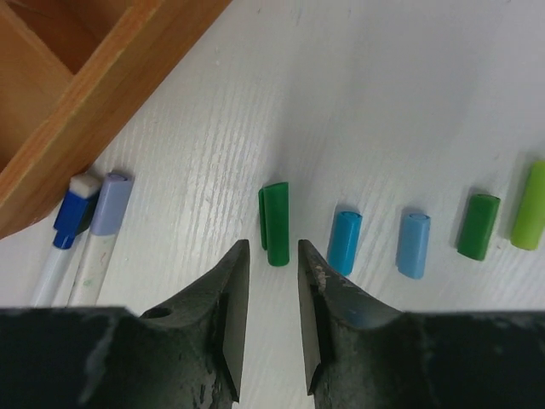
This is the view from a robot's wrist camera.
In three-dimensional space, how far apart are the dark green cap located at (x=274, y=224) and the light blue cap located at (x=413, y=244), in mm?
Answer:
roughly 67 millimetres
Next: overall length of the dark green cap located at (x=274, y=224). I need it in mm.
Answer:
My estimate is 41 millimetres.
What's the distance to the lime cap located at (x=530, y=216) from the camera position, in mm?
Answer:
The camera is 153 millimetres from the lime cap located at (x=530, y=216).
